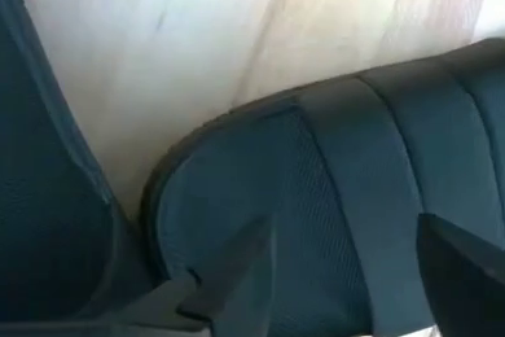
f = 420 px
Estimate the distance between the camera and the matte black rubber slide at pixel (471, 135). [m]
0.151 m

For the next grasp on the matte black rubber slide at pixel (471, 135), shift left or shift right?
right

